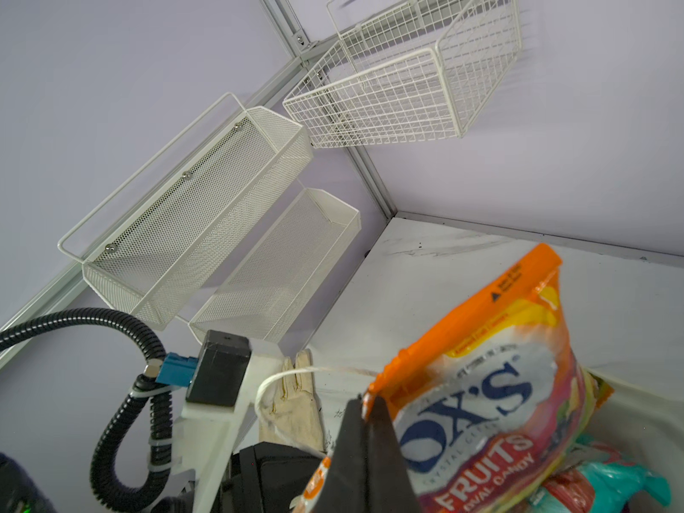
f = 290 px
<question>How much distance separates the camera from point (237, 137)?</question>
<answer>About 19.9 inches.</answer>
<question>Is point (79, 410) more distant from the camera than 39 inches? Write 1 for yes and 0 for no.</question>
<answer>0</answer>
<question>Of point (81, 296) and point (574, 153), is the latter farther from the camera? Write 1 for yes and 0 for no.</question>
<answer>0</answer>
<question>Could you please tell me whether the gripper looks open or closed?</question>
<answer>Closed on the bag</answer>
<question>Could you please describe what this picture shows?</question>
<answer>A robot's gripper is at a colourful candy bag above a white surface, with white mesh baskets mounted on the pale walls behind it.</answer>
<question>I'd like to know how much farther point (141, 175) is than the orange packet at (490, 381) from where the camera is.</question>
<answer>About 14.1 inches.</answer>
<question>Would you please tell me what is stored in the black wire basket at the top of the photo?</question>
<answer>The wire basket at the top is white, not black, and it looks empty.</answer>
